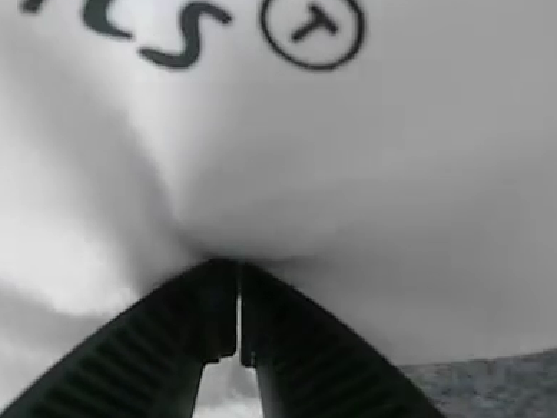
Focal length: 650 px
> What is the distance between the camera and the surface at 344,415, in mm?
93 mm, roughly.
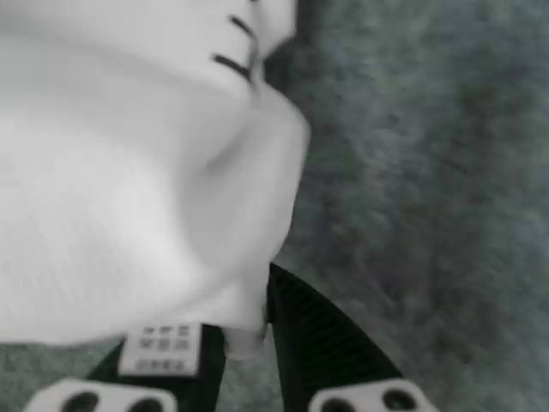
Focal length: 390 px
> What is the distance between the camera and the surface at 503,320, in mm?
203 mm, roughly.
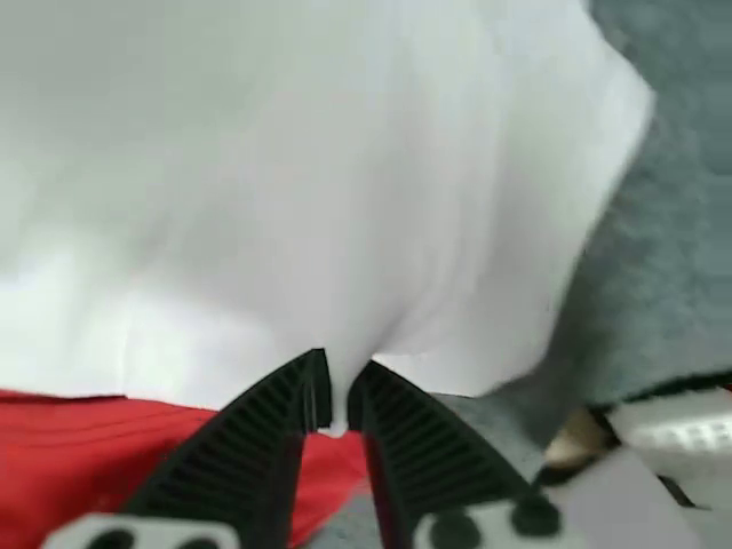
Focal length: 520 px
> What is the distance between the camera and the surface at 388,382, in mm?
128 mm, roughly.
